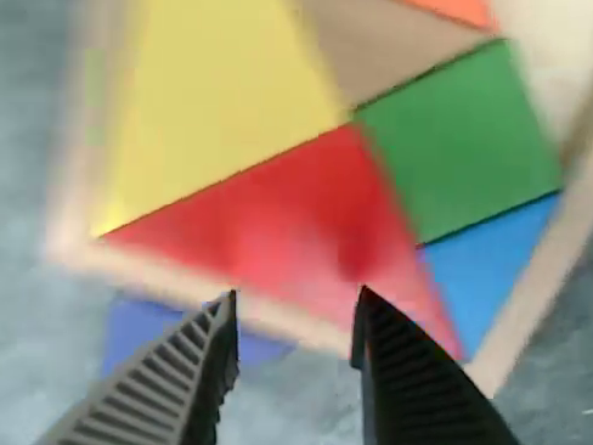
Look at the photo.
Report the depth value at the point at x=92, y=161. A rough figure will do.
Answer: About 5 in.
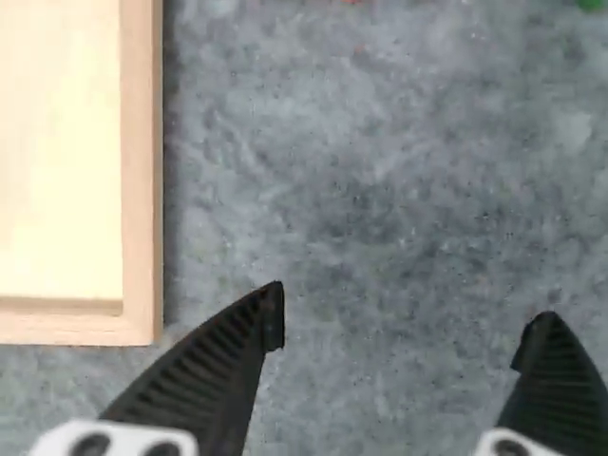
Report the depth value at the point at x=581, y=355. A rough figure will do.
Answer: About 4 in.
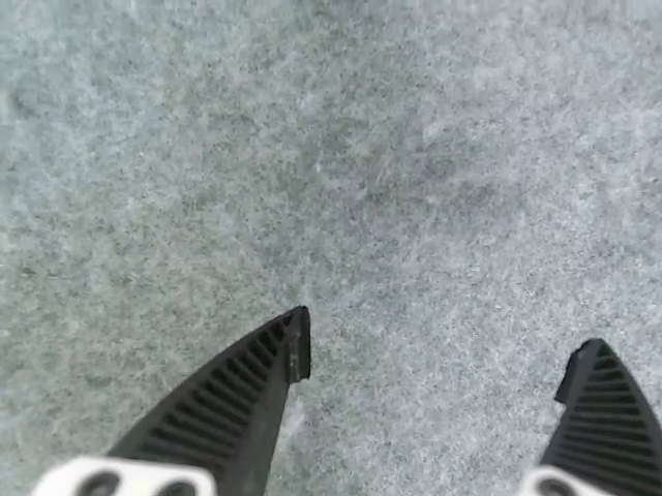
Report the depth value at the point at x=398, y=259. A rough figure will do.
Answer: About 7 in.
